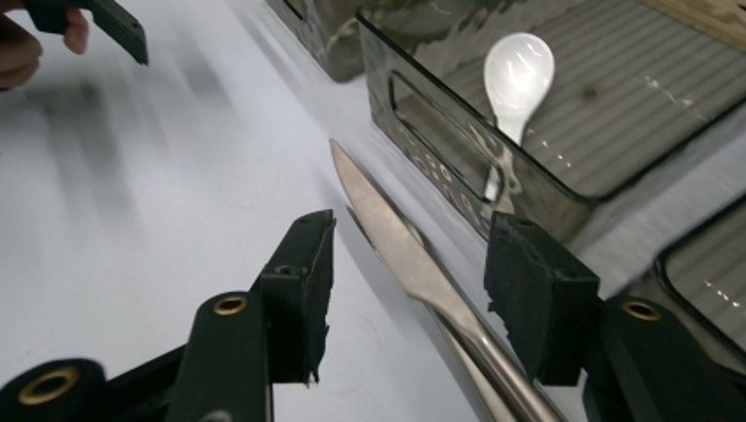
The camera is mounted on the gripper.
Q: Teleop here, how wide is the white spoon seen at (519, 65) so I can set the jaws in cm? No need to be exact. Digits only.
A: 4
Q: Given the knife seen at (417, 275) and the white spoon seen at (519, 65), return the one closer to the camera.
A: knife
